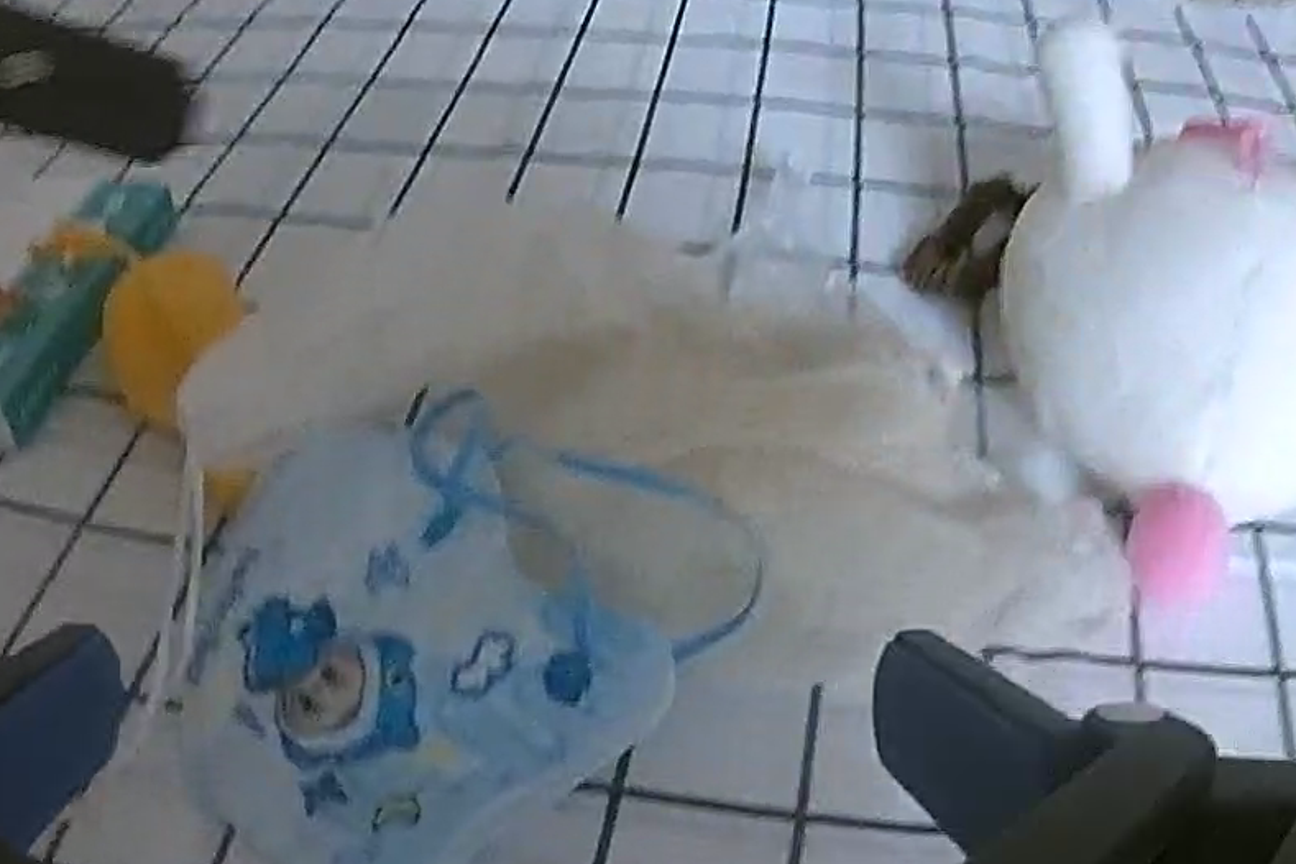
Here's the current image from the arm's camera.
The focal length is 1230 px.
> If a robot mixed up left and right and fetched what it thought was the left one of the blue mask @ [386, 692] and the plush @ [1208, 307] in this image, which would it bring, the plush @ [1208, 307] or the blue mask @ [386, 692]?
the plush
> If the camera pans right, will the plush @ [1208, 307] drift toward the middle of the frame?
yes
